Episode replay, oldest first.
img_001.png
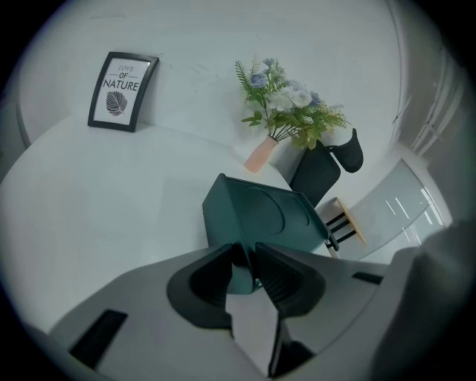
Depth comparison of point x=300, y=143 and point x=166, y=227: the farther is point x=300, y=143.
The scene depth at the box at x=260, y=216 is 13.9 cm.
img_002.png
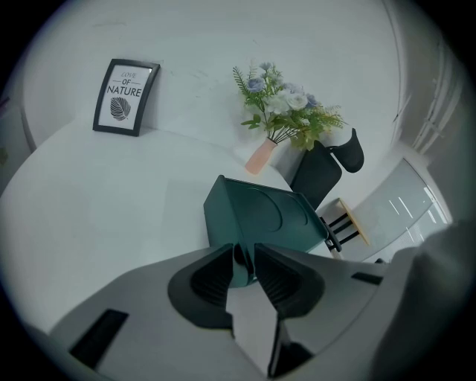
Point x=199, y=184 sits 23.7 cm from the camera.
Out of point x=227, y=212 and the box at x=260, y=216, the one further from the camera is the box at x=260, y=216.
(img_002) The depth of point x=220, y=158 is 36.0 cm.
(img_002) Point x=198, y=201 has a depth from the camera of 20.7 cm.
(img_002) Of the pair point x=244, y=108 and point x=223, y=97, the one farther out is point x=244, y=108.
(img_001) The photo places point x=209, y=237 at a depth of 15.3 cm.
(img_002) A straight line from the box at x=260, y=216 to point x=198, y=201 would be 12.0 cm long.
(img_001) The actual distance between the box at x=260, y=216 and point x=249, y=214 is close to 1.7 cm.
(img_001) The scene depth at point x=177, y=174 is 21.2 cm.
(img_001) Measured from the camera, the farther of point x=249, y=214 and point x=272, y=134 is point x=272, y=134.
